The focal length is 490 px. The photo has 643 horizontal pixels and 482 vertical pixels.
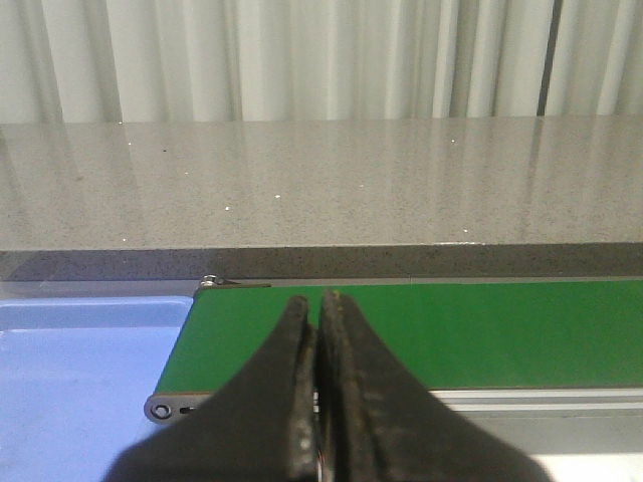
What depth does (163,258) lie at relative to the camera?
21.95 inches

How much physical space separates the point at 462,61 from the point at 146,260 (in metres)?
0.835

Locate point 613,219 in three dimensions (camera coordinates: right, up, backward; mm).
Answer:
(350, -1, -598)

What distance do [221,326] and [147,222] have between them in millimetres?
226

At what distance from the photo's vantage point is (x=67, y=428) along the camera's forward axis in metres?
0.439

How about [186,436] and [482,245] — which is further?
[482,245]

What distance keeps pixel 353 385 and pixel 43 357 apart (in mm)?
554

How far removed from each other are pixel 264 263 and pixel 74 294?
22.7 centimetres

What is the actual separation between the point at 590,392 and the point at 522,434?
7.9 centimetres

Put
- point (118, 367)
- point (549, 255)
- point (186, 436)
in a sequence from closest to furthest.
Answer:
point (186, 436)
point (118, 367)
point (549, 255)

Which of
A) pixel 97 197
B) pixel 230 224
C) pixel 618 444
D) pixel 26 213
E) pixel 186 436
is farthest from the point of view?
pixel 97 197

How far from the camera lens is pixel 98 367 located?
51.3 centimetres

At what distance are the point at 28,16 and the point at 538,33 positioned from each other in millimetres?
1095

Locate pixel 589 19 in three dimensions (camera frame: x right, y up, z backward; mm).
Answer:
(564, 422, -1051)

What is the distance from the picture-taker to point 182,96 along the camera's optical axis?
1137 mm

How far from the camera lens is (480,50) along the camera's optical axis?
1067mm

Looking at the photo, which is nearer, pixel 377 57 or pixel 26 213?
pixel 26 213

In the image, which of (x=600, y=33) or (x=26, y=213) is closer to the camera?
(x=26, y=213)

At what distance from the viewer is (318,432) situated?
102 millimetres

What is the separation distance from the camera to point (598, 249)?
1.796 feet

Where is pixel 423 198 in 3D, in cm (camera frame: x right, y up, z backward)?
(13.9, 2.8, -67.6)

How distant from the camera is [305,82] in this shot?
1.114 m

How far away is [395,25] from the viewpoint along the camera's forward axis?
1038 mm
